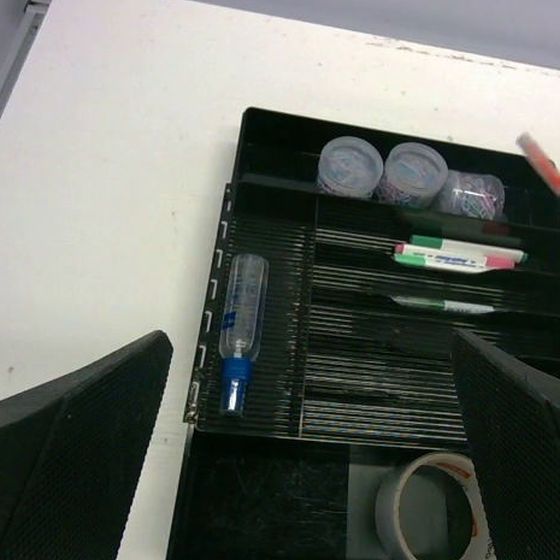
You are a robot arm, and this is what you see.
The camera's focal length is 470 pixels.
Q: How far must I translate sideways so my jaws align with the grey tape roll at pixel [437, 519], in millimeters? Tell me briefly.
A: That's 92 millimetres right.
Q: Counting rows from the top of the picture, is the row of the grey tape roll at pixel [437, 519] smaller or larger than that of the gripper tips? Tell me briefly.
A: The row number is larger for the grey tape roll at pixel [437, 519].
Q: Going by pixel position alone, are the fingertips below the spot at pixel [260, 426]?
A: No.
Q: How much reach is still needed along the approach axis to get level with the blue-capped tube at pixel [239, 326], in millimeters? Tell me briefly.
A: 143 millimetres more.
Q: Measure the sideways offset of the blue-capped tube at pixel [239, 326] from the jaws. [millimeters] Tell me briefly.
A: That's 63 millimetres left.
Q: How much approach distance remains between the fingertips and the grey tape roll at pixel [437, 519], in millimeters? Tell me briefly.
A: 26 millimetres in the pointing direction.
